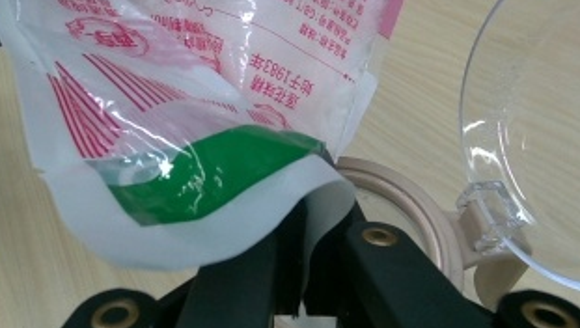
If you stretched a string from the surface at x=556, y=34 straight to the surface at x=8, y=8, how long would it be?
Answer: Roughly 5.6 inches.
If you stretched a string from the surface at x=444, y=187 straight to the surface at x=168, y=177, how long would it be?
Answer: Roughly 8.9 inches.
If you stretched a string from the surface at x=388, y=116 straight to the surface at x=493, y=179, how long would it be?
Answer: Roughly 6.8 inches.
